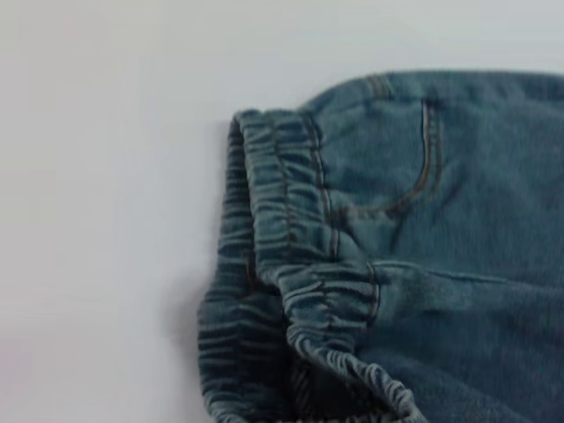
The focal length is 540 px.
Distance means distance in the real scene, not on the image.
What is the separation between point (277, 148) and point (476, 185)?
0.114m

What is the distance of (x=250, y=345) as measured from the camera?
23.9cm

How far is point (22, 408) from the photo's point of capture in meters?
0.225

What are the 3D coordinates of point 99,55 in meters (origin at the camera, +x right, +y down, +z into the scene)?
(-0.106, -0.095, 0.325)

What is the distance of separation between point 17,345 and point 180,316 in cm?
7.1

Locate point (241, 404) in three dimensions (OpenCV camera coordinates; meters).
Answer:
(-0.015, 0.081, 0.228)

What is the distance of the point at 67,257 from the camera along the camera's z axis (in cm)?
25.9

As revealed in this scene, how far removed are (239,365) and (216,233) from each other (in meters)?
0.069

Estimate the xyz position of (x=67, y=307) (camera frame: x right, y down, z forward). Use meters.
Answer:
(-0.096, 0.043, 0.248)

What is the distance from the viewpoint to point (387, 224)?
11.01 inches

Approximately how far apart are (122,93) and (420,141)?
0.174m

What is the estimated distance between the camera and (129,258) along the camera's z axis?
26.2 cm

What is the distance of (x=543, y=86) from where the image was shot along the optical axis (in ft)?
1.135

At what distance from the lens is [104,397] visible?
230mm

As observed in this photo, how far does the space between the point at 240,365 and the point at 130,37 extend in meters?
0.215

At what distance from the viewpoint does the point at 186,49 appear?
0.334 m

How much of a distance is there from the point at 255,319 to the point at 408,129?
0.149 meters

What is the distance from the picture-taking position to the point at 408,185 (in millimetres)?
296
